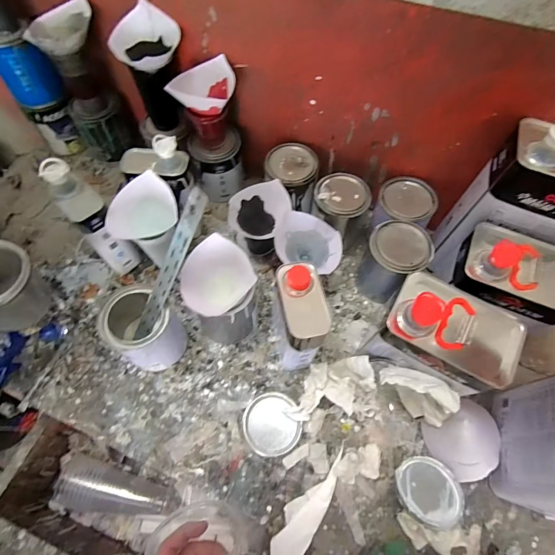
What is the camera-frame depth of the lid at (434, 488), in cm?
52.2
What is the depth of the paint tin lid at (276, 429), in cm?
57.1
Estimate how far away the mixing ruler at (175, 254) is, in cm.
50.7
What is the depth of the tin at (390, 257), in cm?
65.2
